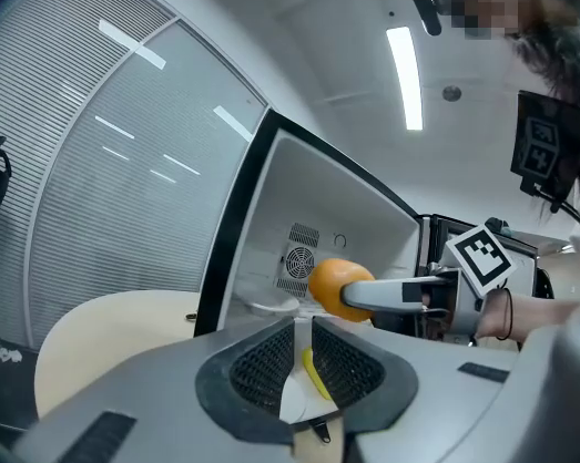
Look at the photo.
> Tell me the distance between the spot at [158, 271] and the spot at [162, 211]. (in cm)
38.7cm
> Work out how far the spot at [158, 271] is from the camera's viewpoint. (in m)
0.913m
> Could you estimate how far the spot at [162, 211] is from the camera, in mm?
898mm
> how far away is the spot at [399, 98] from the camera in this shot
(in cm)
162.6cm
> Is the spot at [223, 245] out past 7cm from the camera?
yes
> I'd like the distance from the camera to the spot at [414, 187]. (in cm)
225.7cm
